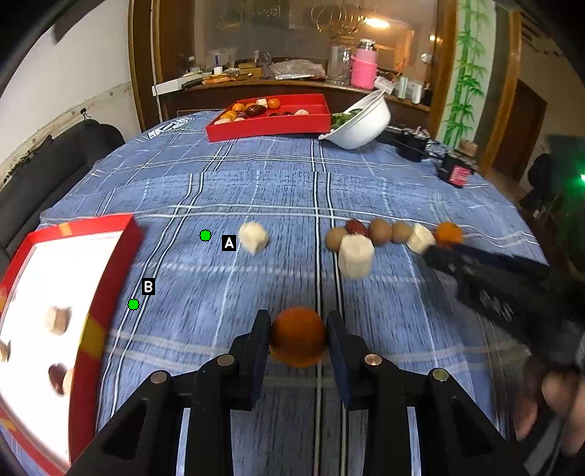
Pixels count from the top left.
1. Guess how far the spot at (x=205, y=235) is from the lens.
20.2cm
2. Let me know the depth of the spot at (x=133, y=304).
14.9cm
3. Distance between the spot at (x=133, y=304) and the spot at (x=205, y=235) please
9.4cm
